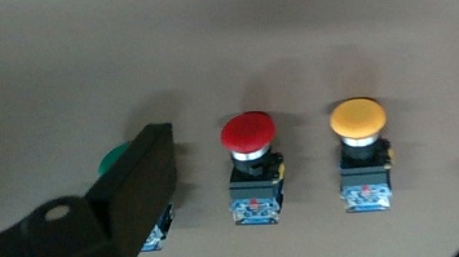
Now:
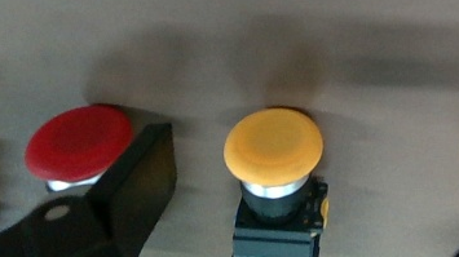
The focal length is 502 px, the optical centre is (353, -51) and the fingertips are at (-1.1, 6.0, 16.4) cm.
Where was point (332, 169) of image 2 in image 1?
[392, 133]
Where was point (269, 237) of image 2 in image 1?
[362, 172]
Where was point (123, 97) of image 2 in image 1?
[264, 105]
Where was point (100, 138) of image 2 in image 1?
[258, 129]
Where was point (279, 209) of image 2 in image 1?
[365, 154]
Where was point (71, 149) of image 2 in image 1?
[245, 135]
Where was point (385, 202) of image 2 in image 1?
[426, 149]
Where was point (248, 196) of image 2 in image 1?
[347, 149]
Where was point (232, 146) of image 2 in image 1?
[335, 120]
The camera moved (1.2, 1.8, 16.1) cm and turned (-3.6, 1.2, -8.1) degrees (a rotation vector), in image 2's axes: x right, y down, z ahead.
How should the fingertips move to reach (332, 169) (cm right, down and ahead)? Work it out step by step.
Same point in image 1: (392, 133)
Lens distortion: small
Corrected for the turn = (392, 133) rotated by (3.6, -1.2, 8.1) degrees = (357, 101)
Shift in y = 101 - 169 = -68 px
Pixels from centre = 101 - (-51) = 152 px
Depth = (focal length × move down - pixels from centre × move ahead) / shift = (502 × 1.8 - 152 × 16.1) / (-68) = (903.6 - 2447.2) / (-68) = -1543.6 / (-68) = 22.7 cm
Right of the camera = (x - centre x) × depth / focal length = (332 - 353) × 22.7 / 502 = -0.9 cm
Down from the camera = (y - centre y) × depth / focal length = (169 - (-51)) × 22.7 / 502 = 9.9 cm
Offset = (right, down, depth) - fingertips = (-0.9, 9.9, 22.7) - (-1.1, 6.0, 16.4) = (0.2, 3.9, 6.3) cm
If I closed now, would that point be between the fingertips? no
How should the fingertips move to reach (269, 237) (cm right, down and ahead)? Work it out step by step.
Same point in image 1: (362, 172)
Lens distortion: small
Corrected for the turn = (362, 172) rotated by (3.6, -1.2, 8.1) degrees = (323, 134)
Shift in y = 134 - 237 = -103 px
Pixels from centre = 134 - (-51) = 185 px
Depth = (focal length × move down - pixels from centre × move ahead) / shift = (502 × 1.8 - 185 × 16.1) / (-103) = (903.6 - 2978.5) / (-103) = -2074.9 / (-103) = 20.1 cm
Right of the camera = (x - centre x) × depth / focal length = (269 - 353) × 20.1 / 502 = -3.4 cm
Down from the camera = (y - centre y) × depth / focal length = (237 - (-51)) × 20.1 / 502 = 11.5 cm
Offset = (right, down, depth) - fingertips = (-3.4, 11.5, 20.1) - (-1.1, 6.0, 16.4) = (-2.3, 5.5, 3.7) cm
If I closed now, would that point be between the fingertips? no
